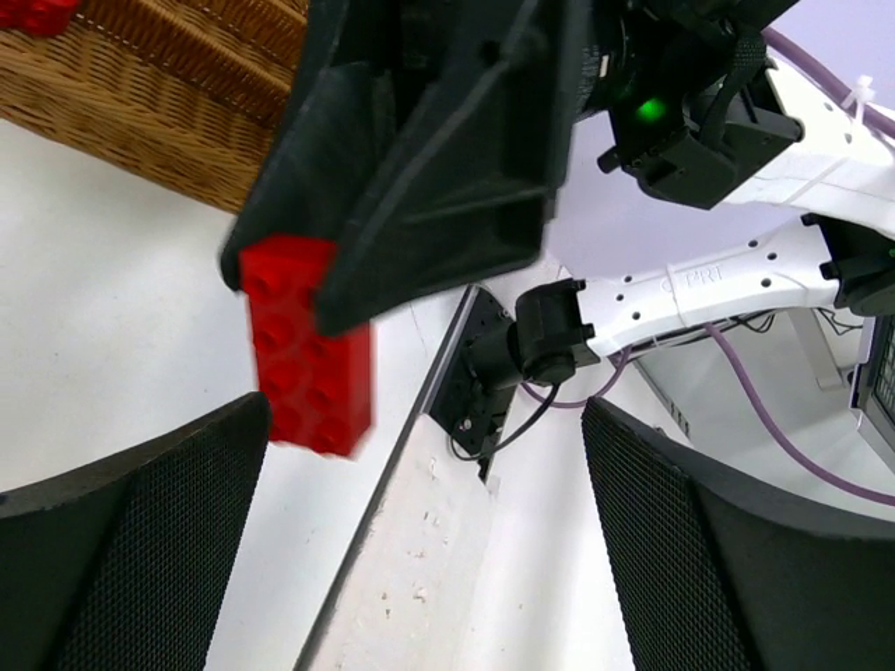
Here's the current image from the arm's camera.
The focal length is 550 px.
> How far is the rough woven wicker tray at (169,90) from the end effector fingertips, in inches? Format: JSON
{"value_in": 15.8}
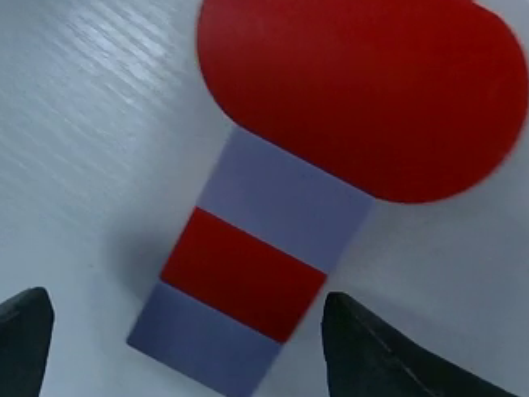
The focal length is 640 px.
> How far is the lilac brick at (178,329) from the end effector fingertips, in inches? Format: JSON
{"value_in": 0.2}
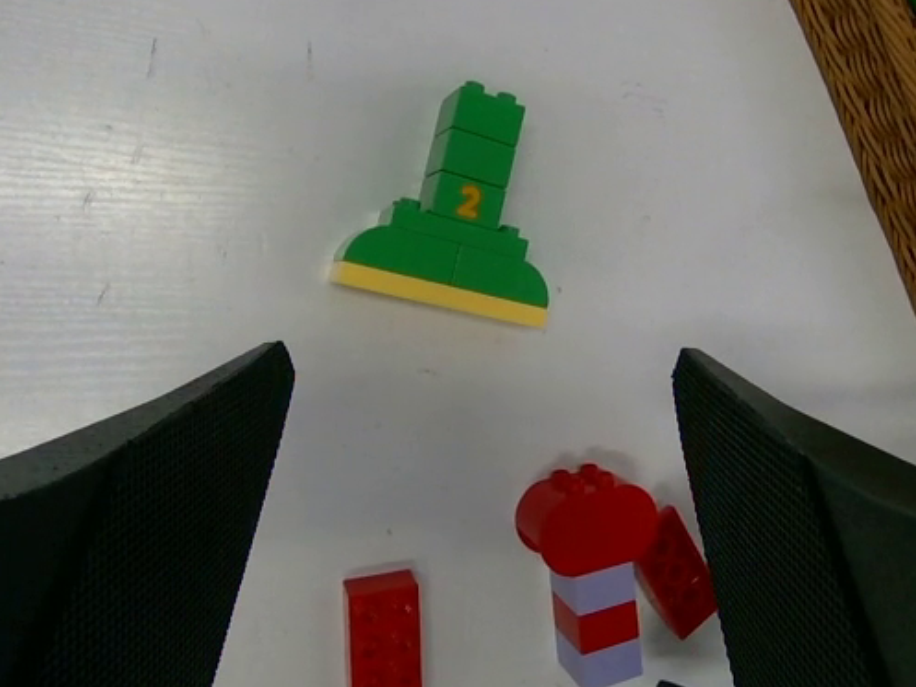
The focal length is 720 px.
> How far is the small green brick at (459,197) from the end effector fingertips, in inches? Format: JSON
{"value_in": 6.8}
